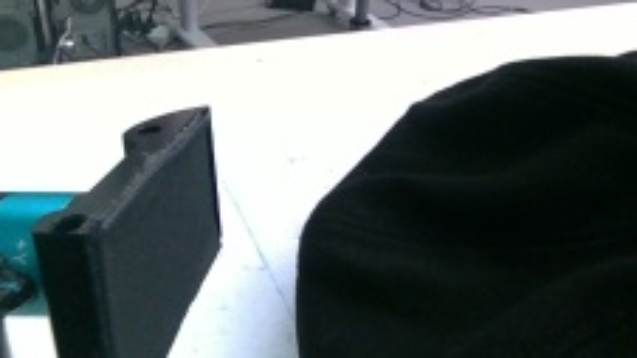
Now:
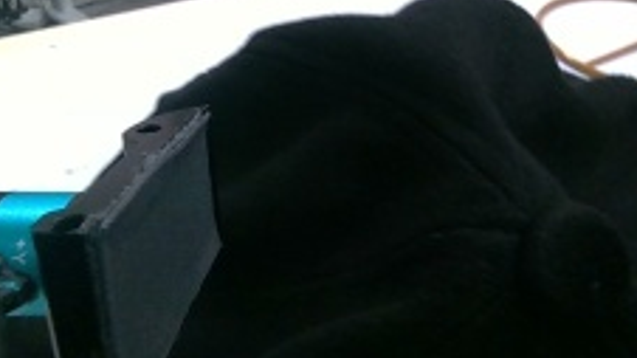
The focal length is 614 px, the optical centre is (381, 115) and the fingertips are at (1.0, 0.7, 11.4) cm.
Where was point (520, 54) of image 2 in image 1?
out of view
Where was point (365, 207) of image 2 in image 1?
[618, 197]
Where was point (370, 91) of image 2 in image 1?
[626, 117]
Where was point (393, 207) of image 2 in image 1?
out of view
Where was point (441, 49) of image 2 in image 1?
out of view
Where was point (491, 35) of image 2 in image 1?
out of view
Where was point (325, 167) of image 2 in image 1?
[588, 166]
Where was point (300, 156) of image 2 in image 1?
[567, 157]
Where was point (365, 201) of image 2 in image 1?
[618, 193]
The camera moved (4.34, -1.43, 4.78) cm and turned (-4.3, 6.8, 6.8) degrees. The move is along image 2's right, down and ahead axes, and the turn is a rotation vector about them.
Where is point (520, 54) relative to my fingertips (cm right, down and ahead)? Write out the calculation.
In image 1: out of view, so can't triangulate
Estimated depth ≈ 13.6 cm
Right of the camera = (x - centre x) · depth / focal length = (520 - 381) · 13.6 / 614 = 3.1 cm
Down from the camera = (y - centre y) · depth / focal length = (54 - 115) · 13.6 / 614 = -1.4 cm
From the fingertips = (right, down, depth) - fingertips = (3.1, -1.4, 13.6) - (1.0, 0.7, 11.4) = (2.1, -2.1, 2.2) cm
Would closing now pinch that exact spot? no
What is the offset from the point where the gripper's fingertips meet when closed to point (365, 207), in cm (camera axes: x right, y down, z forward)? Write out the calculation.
In image 1: (618, 197)
Lens distortion: small
Corrected for the turn = (618, 197) rotated by (4.3, -6.8, -6.8) degrees = (542, 125)
Shift in x = 542 - 365 = 177 px
Pixels from centre = 542 - 381 = 161 px
Depth = (focal length · move right - pixels from centre · move ahead) / shift = (614 · 4.34 - 161 · 4.78) / 177 = (2664.76 - 769.58) / 177 = 1895.18 / 177 = 10.7 cm
Right of the camera = (x - centre x) · depth / focal length = (365 - 381) · 10.7 / 614 = -0.3 cm
Down from the camera = (y - centre y) · depth / focal length = (207 - 115) · 10.7 / 614 = 1.6 cm
From the fingertips = (right, down, depth) - fingertips = (-0.3, 1.6, 10.7) - (1.0, 0.7, 11.4) = (-1.3, 0.9, -0.7) cm
Would closing now pinch that exact spot? yes
